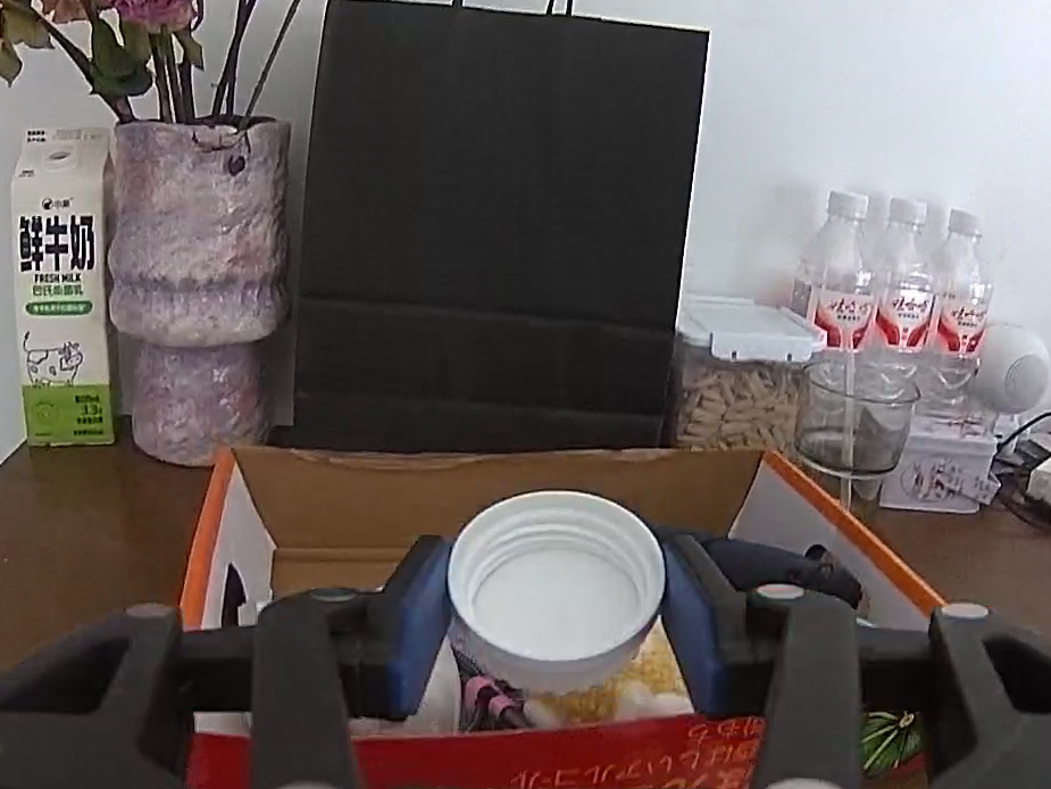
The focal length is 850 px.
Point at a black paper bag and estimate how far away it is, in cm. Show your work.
Location: (499, 237)
Opposite edges: (309, 153), (689, 186)
Size in the image = sqrt((689 - 309)^2 + (186 - 153)^2) = 381 px
Actual size: about 25.1 cm
Distance from the camera = focal length * actual size / size in the image = 850 * 25.1 / 381 = 56.0 cm
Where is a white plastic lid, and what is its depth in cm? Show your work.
Location: (555, 581)
Opposite edges: (556, 491), (556, 696)
Size in the image = 696 - 491 = 205 px
Actual size: about 3.7 cm
Distance from the camera = focal length * actual size / size in the image = 850 * 3.7 / 205 = 15.3 cm
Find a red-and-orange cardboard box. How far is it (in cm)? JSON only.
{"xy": [840, 536], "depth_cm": 44.3}
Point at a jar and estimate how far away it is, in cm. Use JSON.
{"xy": [737, 371], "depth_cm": 60.0}
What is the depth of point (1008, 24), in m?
0.67
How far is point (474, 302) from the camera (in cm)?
56.8
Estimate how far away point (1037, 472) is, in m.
0.65
